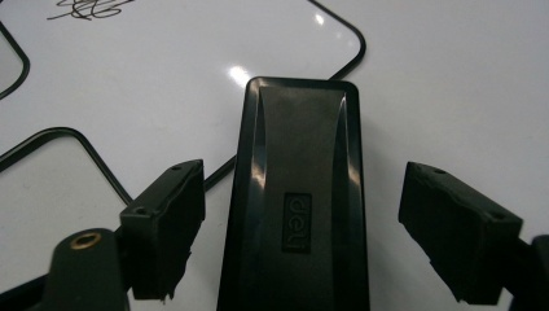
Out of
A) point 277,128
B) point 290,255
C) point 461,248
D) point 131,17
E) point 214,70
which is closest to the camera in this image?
point 461,248

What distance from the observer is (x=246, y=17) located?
179mm

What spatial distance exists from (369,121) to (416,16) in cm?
8.6

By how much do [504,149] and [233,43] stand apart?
156 mm

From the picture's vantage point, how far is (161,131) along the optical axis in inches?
5.79

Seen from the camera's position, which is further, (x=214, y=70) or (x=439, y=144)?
(x=214, y=70)

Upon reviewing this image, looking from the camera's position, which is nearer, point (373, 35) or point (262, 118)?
point (262, 118)

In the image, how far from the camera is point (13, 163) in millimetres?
144

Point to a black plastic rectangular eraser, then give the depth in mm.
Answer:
(294, 200), 101 mm

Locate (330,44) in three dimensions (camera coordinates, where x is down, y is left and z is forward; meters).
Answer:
(-0.065, -0.034, 0.166)

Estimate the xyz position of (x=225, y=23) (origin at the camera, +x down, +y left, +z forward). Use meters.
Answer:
(-0.083, 0.030, 0.178)

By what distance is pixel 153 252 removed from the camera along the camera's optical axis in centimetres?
6.3

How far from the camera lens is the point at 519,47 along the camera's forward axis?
163 mm

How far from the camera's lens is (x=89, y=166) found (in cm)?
14.2

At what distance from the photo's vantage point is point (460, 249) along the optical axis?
0.066m

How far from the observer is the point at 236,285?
0.090 m

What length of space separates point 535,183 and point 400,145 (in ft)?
0.201
